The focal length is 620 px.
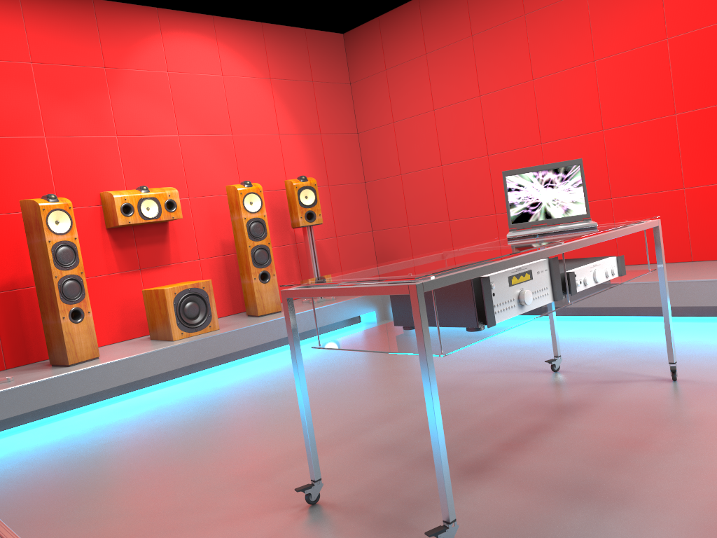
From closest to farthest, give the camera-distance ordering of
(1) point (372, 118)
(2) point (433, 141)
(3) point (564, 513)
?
(3) point (564, 513) → (2) point (433, 141) → (1) point (372, 118)

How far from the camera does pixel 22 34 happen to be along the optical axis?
4.18 m

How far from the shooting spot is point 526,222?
8.81ft

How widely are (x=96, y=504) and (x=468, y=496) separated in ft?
4.29

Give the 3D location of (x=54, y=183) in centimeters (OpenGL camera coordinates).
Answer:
(-209, 59, -428)

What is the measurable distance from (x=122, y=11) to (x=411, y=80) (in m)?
2.49

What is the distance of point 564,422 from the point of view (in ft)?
7.55

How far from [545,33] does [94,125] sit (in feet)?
11.2

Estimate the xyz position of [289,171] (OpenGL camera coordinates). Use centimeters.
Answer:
(-63, 89, -568)

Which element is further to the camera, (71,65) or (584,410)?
(71,65)

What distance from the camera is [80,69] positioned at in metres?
4.43

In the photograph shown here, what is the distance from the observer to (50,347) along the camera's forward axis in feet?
12.6

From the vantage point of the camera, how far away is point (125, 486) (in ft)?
7.63

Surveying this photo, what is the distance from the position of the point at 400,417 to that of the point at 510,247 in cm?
100

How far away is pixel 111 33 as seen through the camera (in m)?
4.60

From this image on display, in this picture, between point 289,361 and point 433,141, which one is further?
point 433,141

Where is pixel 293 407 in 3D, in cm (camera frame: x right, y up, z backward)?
(-32, -68, -305)

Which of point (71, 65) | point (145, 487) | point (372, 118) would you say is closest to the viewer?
point (145, 487)

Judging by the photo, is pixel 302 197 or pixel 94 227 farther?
pixel 302 197

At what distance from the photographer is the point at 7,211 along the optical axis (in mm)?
4064

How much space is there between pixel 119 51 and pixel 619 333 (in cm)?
399

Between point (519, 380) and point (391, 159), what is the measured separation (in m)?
3.51

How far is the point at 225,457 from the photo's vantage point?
8.12ft
